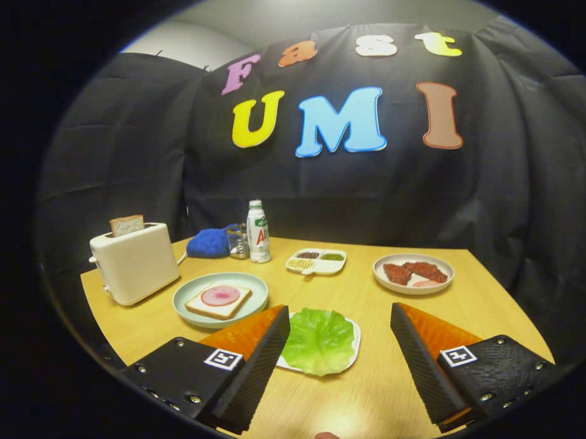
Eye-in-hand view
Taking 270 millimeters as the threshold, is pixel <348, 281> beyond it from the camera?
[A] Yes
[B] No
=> A
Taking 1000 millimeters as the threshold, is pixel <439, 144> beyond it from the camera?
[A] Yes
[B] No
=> B
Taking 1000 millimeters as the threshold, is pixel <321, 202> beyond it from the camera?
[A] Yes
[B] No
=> B
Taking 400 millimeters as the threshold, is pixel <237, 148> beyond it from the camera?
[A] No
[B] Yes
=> B
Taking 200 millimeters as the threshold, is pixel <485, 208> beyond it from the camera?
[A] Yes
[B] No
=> A
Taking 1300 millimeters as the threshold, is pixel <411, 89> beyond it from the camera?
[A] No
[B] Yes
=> A
